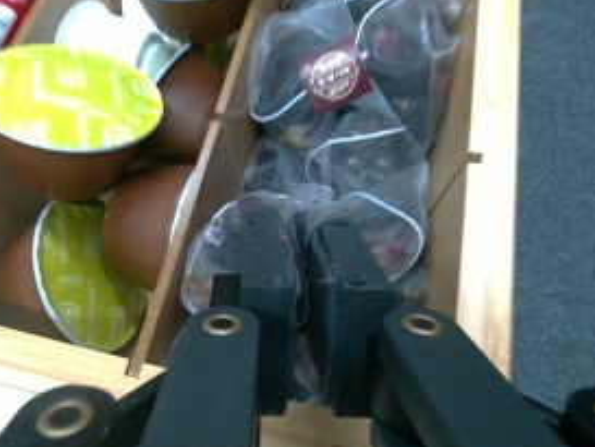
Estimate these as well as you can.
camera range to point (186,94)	15.3 cm
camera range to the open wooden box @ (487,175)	12.3 cm
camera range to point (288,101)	16.0 cm
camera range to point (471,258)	11.5 cm
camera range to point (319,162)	16.1 cm
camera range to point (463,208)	12.2 cm
